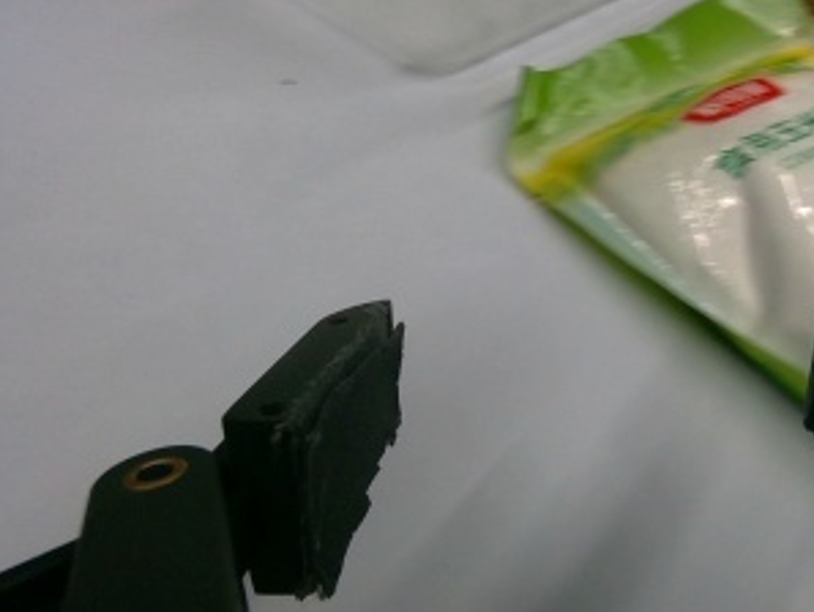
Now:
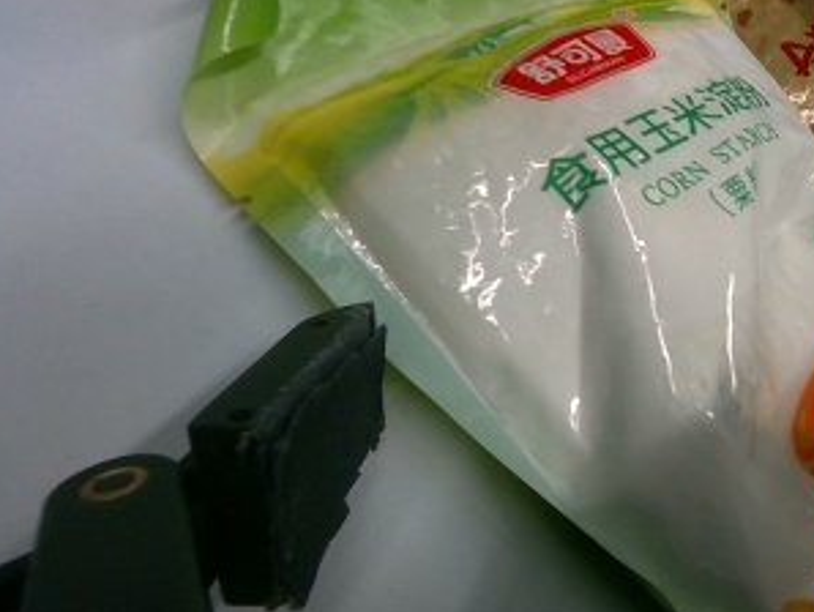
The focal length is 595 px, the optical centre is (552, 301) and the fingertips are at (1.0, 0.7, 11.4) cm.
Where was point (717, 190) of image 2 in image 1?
out of view
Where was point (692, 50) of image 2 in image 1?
[813, 87]
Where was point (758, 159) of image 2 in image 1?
out of view
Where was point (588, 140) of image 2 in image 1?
[741, 140]
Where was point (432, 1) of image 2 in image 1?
[634, 85]
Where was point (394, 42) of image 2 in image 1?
[613, 109]
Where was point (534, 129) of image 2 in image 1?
[706, 139]
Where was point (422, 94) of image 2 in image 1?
[636, 131]
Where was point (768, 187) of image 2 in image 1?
out of view
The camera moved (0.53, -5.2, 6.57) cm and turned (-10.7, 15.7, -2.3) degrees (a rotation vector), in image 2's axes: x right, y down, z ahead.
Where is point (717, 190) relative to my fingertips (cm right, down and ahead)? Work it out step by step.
Match in image 1: out of view, so can't triangulate
Estimated depth ≈ 12.3 cm
Right of the camera = (x - centre x) * depth / focal length = (717 - 552) * 12.3 / 595 = 3.4 cm
Down from the camera = (y - centre y) * depth / focal length = (190 - 301) * 12.3 / 595 = -2.3 cm
Offset = (right, down, depth) - fingertips = (3.4, -2.3, 12.3) - (1.0, 0.7, 11.4) = (2.4, -3.0, 0.9) cm
Between the fingers? no
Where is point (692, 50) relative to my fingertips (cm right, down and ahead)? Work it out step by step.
Match in image 1: (813, 87)
Lens distortion: small
With the camera's turn undone = (813, 87) rotated by (10.7, -15.7, 2.3) degrees = (659, -17)
Shift in y = -17 - 50 = -67 px
Pixels from centre = -17 - 301 = -318 px
Depth = (focal length * move down - pixels from centre * move ahead) / shift = (595 * (-5.2) - (-318) * 6.57) / (-67) = (-3094 - (-2089.26)) / (-67) = -1004.74 / (-67) = 15.0 cm
Right of the camera = (x - centre x) * depth / focal length = (692 - 552) * 15.0 / 595 = 3.5 cm
Down from the camera = (y - centre y) * depth / focal length = (50 - 301) * 15.0 / 595 = -6.3 cm
Offset = (right, down, depth) - fingertips = (3.5, -6.3, 15.0) - (1.0, 0.7, 11.4) = (2.5, -7.0, 3.6) cm
Between the fingers? no
